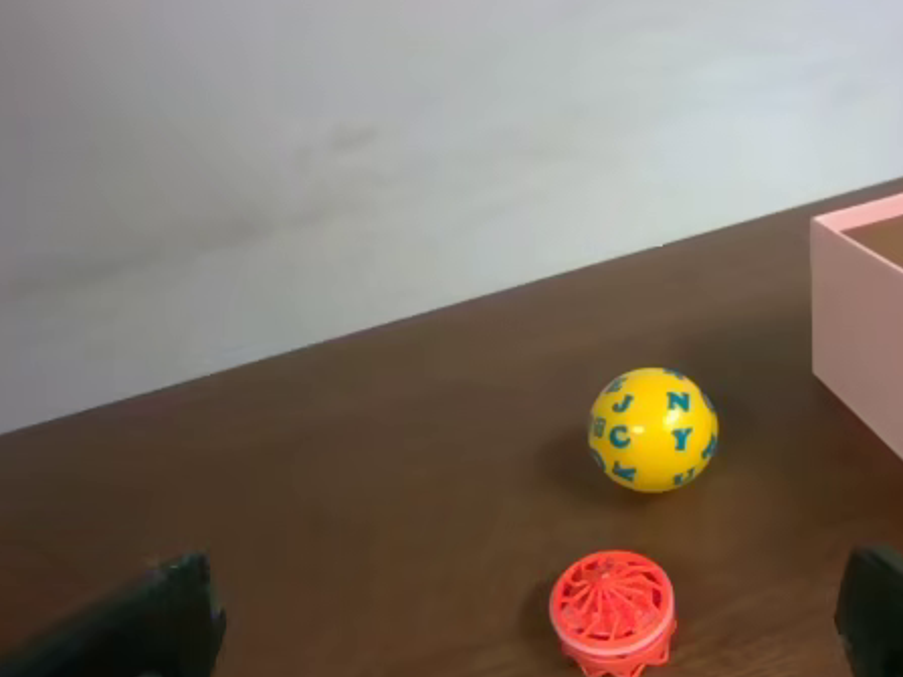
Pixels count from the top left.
Prompt: How should the TCP move, along its own three axes, to reach the orange lattice toy?
a: 0.031 m left / 0.140 m up / 0.122 m forward
b: 0.031 m right / 0.140 m up / 0.122 m forward
c: 0.031 m right / 0.140 m down / 0.122 m forward
d: 0.031 m left / 0.140 m down / 0.122 m forward
Response: c

